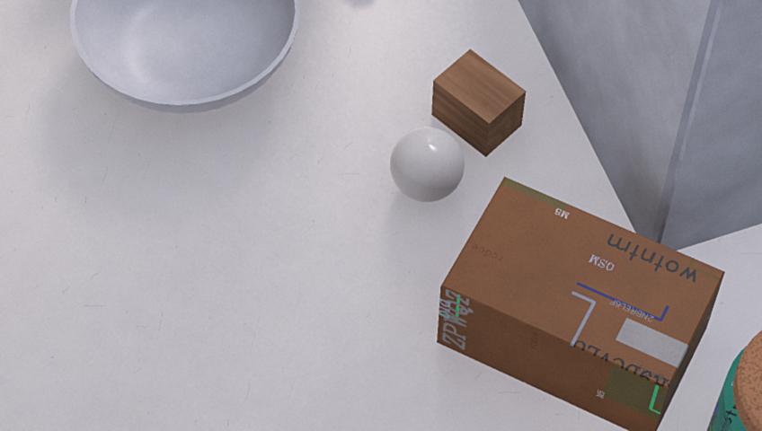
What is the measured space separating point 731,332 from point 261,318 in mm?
261

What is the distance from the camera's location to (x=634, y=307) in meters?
0.955

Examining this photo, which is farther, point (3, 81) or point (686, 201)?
point (3, 81)

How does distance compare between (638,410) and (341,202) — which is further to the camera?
(341,202)

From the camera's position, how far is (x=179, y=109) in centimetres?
105.5

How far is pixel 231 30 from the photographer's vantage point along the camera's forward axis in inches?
44.23

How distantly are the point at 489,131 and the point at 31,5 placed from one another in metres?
0.300

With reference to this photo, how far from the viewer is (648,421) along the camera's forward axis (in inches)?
38.11

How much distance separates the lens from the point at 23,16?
1.133m

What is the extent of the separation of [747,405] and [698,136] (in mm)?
147

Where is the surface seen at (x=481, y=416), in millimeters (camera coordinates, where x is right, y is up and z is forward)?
(54, -108, 992)

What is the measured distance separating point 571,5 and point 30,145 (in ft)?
1.069

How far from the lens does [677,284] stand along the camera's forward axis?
0.962m

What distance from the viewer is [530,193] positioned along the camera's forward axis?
0.991 m

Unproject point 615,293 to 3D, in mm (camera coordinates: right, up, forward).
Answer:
(122, -40, 959)

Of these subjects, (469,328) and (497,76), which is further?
(497,76)

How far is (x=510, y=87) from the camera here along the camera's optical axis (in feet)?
3.491
